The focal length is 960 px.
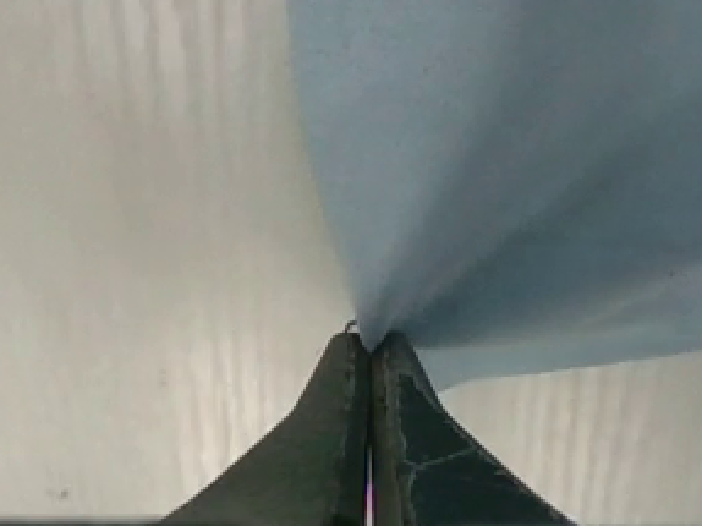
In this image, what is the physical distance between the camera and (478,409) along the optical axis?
0.560ft

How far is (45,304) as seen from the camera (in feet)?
0.558

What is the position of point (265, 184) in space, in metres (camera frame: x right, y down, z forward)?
(-0.013, -0.012, 0.149)

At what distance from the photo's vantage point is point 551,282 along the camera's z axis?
0.487ft

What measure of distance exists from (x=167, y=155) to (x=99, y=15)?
0.023 m

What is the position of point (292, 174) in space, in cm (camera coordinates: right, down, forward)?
(-0.9, -1.4, 14.7)

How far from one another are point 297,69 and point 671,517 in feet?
0.366

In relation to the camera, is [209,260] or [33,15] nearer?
[33,15]

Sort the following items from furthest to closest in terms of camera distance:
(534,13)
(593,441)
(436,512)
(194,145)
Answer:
1. (593,441)
2. (194,145)
3. (534,13)
4. (436,512)

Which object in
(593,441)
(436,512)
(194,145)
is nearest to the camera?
(436,512)

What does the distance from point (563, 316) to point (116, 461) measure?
0.314 ft

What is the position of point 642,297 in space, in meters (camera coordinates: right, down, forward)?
(0.046, 0.005, 0.148)

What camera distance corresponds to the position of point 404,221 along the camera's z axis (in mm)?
148

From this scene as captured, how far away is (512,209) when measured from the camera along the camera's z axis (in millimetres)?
143

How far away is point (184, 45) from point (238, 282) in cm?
4.3

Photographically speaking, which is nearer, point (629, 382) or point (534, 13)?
point (534, 13)

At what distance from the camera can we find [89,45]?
0.139 m

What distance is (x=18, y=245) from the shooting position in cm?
16.3

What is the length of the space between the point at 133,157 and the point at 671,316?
0.291 feet

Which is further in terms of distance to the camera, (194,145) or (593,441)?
(593,441)

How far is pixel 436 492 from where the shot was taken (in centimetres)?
8.5

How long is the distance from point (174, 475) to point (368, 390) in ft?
0.285

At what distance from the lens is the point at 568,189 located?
140 millimetres
